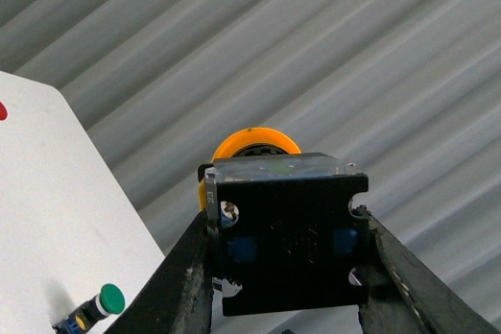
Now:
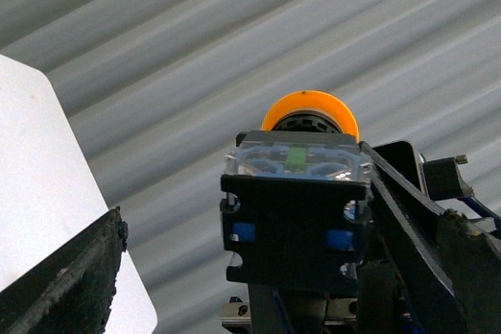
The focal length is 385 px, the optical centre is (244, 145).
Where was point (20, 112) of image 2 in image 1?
[38, 127]
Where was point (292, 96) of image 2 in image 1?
moved
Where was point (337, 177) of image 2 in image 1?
moved
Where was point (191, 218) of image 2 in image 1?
hidden
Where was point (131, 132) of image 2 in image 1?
[149, 135]
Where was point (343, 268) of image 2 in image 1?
moved
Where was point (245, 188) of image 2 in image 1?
moved
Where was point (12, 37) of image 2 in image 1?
[23, 60]
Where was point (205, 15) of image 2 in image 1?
[205, 9]
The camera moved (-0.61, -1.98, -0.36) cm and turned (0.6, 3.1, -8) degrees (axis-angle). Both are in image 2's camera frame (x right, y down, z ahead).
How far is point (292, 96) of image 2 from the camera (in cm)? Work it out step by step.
In image 1: it moved, so can't triangulate
Estimated depth: about 18.9 cm
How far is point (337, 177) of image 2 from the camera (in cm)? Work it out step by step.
In image 1: it moved, so can't triangulate
Estimated depth: about 10.3 cm
